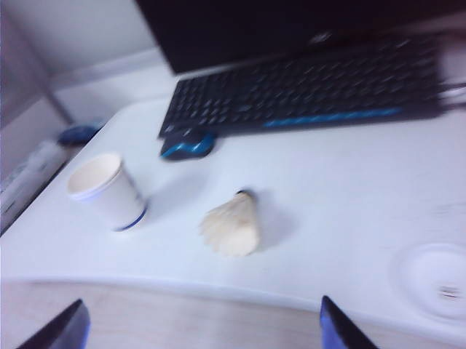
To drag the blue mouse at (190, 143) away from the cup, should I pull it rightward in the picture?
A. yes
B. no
A. yes
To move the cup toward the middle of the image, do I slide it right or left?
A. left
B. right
B. right
